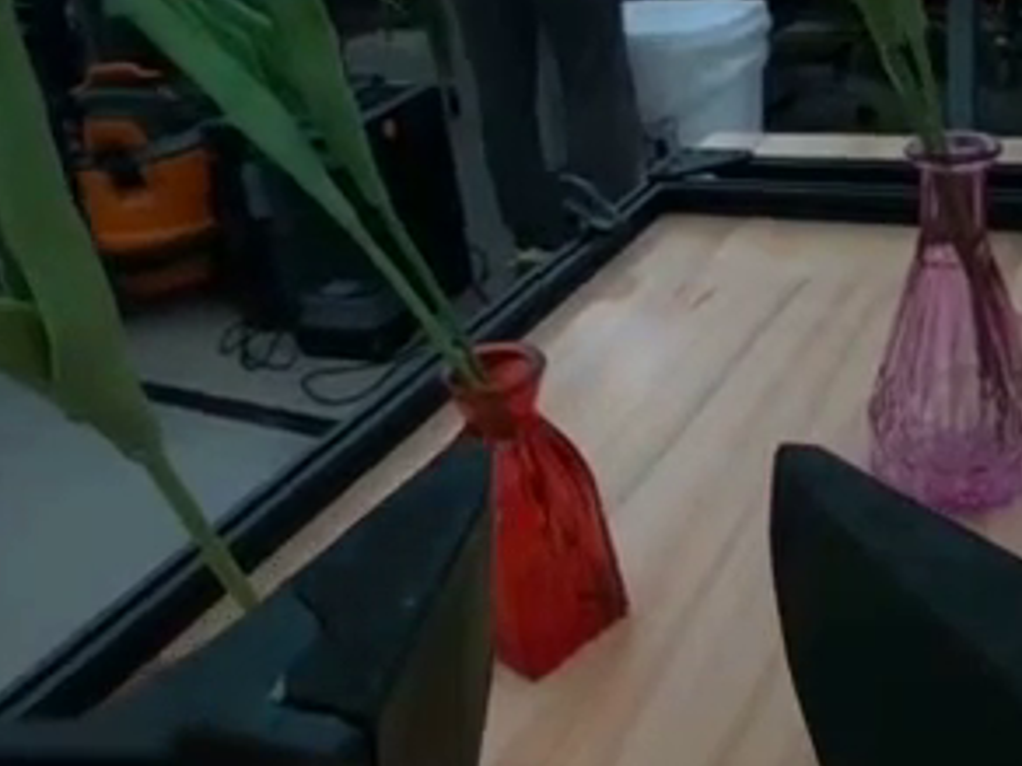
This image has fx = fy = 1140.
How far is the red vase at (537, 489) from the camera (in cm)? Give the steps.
Actual span ≈ 11.5 cm
Edges: (512, 345), (567, 655)
Apparent span = √((567 − 512)² + (655 − 345)²) = 315 px
Depth = focal length × actual span ÷ apparent span = 1140 × 11.5 ÷ 315 = 41.6 cm
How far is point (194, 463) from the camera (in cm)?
222.0
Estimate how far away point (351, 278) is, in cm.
262.2
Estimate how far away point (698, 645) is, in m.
0.409
